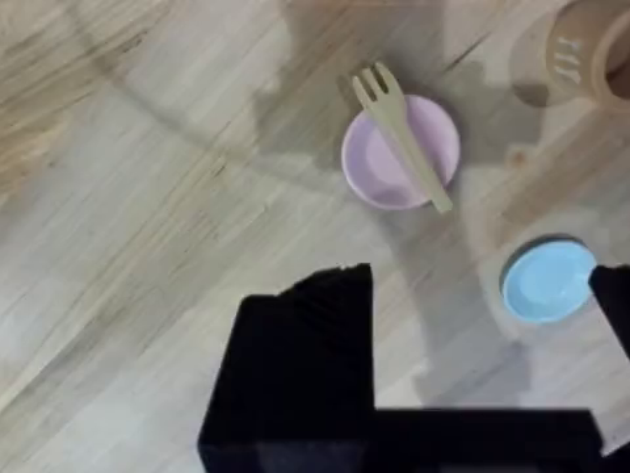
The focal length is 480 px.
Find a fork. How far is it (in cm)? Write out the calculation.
Pixel: (403, 135)
Edge pixels: (364, 68), (449, 210)
Size in the image = √((449 − 364)² + (210 − 68)²) = 165 px
Actual size ≈ 11.2 cm
Depth = focal length × actual size ÷ size in the image = 480 × 11.2 ÷ 165 = 32.6 cm
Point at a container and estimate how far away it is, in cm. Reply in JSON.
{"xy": [621, 54], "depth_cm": 29.7}
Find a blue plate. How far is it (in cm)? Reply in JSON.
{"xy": [547, 281], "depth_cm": 39.4}
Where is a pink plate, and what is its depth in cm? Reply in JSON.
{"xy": [376, 163], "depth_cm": 32.6}
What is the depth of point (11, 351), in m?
0.368
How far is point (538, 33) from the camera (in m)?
0.300
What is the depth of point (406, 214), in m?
0.352
